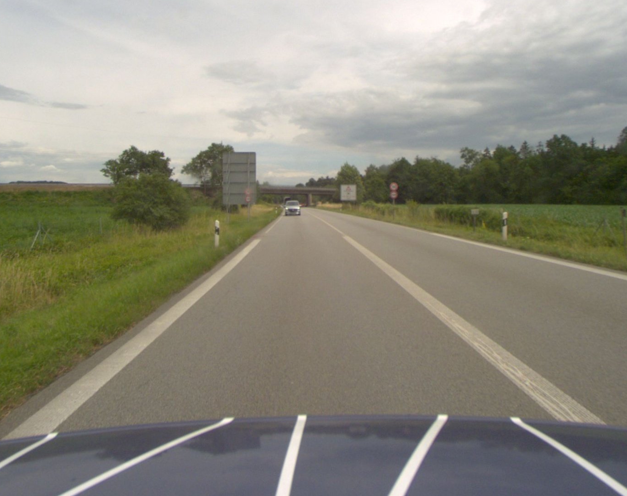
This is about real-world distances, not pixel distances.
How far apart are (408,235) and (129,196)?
16806mm

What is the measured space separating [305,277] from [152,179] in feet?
62.6

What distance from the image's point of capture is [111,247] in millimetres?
17401

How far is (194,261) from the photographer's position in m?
10.7

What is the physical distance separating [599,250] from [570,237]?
446cm

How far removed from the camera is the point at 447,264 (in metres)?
10.5

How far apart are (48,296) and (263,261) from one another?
529 centimetres

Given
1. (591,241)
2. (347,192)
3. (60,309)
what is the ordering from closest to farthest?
(60,309) → (591,241) → (347,192)

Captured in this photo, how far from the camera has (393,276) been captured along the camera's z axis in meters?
9.12

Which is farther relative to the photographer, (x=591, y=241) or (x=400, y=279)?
(x=591, y=241)

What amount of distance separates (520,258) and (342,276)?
524 centimetres

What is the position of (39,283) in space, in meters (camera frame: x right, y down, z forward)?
(-6.49, 0.81, 9.80)

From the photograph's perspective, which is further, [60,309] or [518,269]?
[518,269]

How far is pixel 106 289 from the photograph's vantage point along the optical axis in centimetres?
981

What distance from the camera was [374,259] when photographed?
11.6 meters

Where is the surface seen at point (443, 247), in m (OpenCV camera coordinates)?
(4.37, -0.07, 14.21)

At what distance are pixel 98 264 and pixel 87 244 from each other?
594 centimetres

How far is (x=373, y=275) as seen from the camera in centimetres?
919

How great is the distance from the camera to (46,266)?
11943 mm

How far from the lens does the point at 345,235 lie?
1929cm

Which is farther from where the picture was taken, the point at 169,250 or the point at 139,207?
the point at 139,207

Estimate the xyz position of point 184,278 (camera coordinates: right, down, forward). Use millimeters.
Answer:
(-2751, 630, 8851)

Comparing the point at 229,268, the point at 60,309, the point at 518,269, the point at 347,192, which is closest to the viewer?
the point at 60,309
